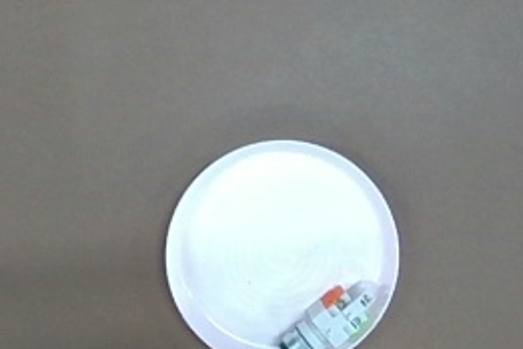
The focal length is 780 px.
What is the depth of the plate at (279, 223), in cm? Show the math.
True span ≈ 18.4 cm
Edge pixels: (167, 255), (397, 255)
Span in pixels = 397 − 167 = 230 px
Depth = focal length × true span / span in pixels = 780 × 18.4 / 230 = 62.4 cm
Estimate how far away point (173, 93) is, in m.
0.625
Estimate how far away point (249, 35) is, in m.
0.619
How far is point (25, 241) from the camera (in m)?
0.637
